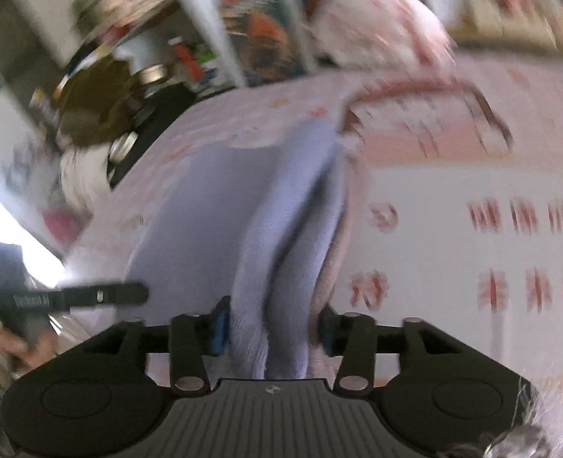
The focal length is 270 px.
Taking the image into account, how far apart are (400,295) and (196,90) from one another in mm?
793

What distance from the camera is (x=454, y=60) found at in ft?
1.12

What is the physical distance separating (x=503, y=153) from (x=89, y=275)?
0.54 meters

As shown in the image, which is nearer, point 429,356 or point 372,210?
point 429,356

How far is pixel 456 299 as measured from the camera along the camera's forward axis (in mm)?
146

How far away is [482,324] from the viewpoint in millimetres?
128

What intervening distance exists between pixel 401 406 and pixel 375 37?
0.48 metres

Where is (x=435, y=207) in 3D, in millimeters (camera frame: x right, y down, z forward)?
(121, -18, 196)

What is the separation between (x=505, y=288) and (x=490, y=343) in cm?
3.8

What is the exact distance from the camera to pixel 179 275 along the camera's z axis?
0.608ft

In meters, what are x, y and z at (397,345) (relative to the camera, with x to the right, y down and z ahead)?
(0.039, 0.038, 0.082)

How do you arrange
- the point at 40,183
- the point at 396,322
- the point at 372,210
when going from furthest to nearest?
the point at 40,183 → the point at 372,210 → the point at 396,322

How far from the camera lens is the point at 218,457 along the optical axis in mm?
33

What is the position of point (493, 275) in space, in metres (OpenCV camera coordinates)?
(0.140, 0.029, 0.142)

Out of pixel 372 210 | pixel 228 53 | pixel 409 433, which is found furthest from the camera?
pixel 228 53

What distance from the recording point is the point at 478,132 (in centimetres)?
22.5

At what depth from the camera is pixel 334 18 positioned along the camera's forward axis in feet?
1.24

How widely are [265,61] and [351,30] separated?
196mm

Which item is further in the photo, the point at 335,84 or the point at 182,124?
the point at 182,124

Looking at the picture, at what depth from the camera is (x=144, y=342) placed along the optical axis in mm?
71

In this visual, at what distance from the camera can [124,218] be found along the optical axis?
407mm

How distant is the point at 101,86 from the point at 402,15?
72.5 cm

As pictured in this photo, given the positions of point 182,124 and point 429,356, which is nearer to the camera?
point 429,356
